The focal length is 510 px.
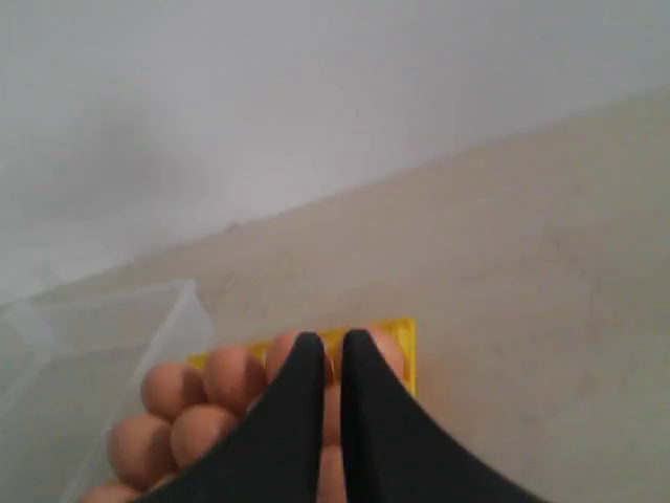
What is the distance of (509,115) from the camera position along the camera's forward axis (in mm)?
610

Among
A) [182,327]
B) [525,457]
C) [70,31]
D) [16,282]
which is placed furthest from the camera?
[16,282]

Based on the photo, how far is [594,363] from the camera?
0.33m

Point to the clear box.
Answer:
(126, 326)

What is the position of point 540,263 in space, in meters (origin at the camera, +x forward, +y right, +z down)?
(0.425, 0.170, 0.028)

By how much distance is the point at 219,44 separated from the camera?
22.13 inches

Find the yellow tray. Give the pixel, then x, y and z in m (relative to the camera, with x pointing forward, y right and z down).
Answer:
[405, 347], at (0.343, 0.048, 0.078)

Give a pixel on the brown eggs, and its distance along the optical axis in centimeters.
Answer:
(174, 391), 35.2 centimeters

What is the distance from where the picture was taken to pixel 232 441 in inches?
2.93

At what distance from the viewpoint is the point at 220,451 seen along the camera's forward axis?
72 mm

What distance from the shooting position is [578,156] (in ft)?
1.79

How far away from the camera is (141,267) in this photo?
0.70 meters

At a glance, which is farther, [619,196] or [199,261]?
[199,261]

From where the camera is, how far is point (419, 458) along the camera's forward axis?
0.231 ft

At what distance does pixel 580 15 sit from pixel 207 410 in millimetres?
527

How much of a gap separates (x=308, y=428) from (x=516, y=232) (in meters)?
0.43

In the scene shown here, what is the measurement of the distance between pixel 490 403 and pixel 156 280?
45.7 centimetres

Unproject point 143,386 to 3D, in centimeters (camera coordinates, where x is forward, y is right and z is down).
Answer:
(35.4, -12.9, 10.6)

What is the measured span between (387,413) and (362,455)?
0.01 meters

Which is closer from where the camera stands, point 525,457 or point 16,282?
point 525,457
